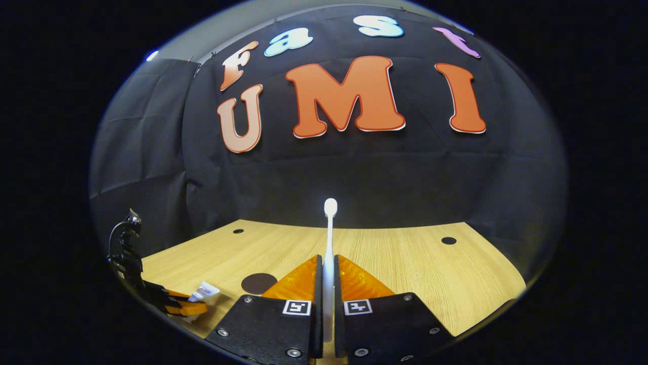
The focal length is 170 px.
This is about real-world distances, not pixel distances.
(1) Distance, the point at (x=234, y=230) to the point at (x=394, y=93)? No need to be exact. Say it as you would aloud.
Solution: Eighty-five centimetres
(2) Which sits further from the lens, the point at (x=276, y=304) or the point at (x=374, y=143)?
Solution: The point at (x=374, y=143)
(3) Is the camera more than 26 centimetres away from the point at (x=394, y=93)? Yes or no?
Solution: Yes
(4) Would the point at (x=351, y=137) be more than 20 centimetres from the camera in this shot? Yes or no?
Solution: Yes
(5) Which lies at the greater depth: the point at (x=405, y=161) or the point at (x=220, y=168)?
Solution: The point at (x=220, y=168)
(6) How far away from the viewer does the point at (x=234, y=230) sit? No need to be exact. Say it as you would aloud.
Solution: Sixty-two centimetres
